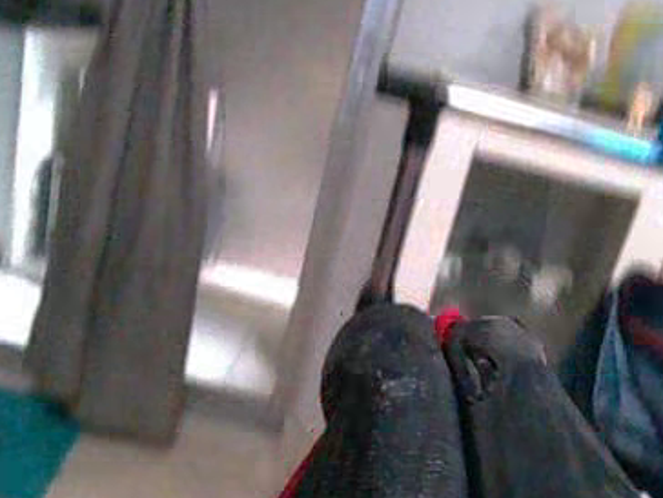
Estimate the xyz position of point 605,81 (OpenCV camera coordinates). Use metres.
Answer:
(0.453, -0.276, 1.209)

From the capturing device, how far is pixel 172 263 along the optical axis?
129.9 cm

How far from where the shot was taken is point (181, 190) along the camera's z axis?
4.168 ft

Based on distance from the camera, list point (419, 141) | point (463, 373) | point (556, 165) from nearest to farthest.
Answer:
point (463, 373) < point (419, 141) < point (556, 165)

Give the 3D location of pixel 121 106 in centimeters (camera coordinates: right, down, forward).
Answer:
(-34.1, -23.0, 124.5)

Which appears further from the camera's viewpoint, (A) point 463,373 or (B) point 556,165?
(B) point 556,165

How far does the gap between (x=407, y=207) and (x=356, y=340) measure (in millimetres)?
573

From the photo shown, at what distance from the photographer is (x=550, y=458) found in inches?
2.48

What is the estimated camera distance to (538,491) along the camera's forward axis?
6.1cm

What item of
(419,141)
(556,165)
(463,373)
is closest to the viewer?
(463,373)

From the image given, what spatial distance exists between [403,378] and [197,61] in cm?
121.4

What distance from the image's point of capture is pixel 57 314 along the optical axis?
1.34 meters

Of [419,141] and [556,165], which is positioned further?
[556,165]

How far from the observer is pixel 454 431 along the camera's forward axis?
2.70 inches

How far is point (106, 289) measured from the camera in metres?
1.33

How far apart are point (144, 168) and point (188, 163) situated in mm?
72

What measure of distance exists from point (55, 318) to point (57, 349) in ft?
0.19

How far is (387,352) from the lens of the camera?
0.07 metres

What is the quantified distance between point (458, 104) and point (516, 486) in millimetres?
586

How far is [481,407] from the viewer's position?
0.07 metres

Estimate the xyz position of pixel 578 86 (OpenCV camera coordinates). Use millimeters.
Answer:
(401, -262, 1190)
